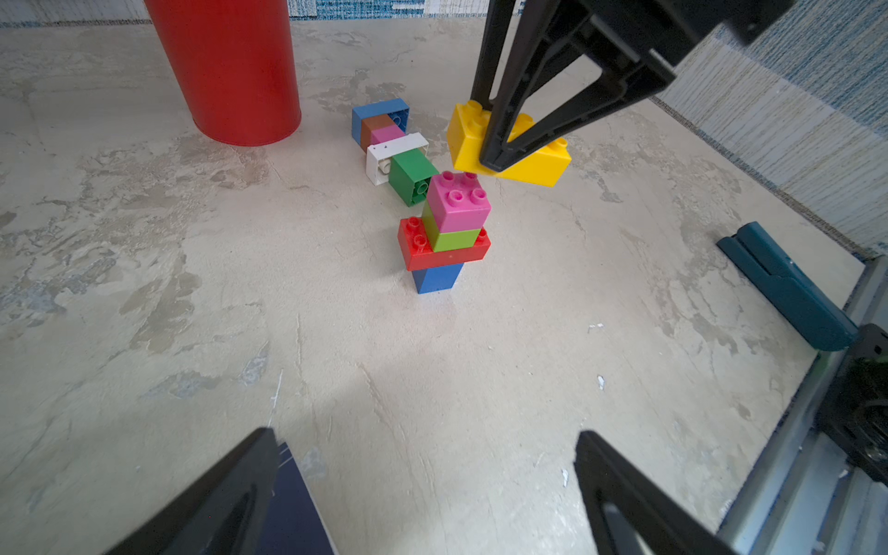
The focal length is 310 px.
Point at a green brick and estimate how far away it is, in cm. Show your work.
Location: (411, 172)
Edges: (394, 189), (429, 161)
Apparent size = sqrt((429 - 394)^2 + (189 - 161)^2) = 45 px
Physical size ≈ 4.2 cm
Distance from the camera = focal length * physical size / apparent size = 310 * 4.2 / 45 = 28.9 cm
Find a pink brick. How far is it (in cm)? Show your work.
Location: (458, 197)
Edges: (446, 171), (468, 229)
Apparent size = sqrt((468 - 446)^2 + (229 - 171)^2) = 62 px
Physical size ≈ 3.6 cm
Distance from the camera = focal length * physical size / apparent size = 310 * 3.6 / 62 = 18.0 cm
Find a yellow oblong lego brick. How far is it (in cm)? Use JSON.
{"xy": [541, 168], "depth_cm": 17.1}
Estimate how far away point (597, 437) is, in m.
0.088
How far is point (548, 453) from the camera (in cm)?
21.7
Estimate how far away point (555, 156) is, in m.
0.164
